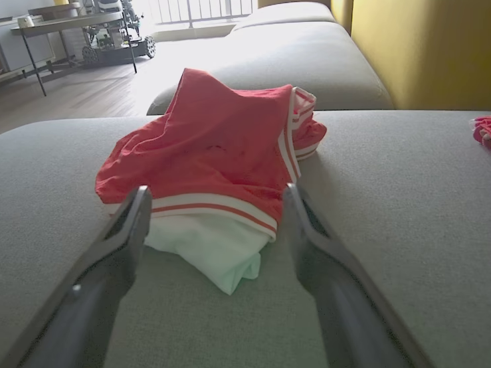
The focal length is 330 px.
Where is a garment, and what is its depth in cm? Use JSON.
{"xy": [212, 156], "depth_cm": 28.3}
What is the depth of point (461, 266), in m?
0.23
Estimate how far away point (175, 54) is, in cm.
312.6
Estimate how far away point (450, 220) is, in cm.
26.7
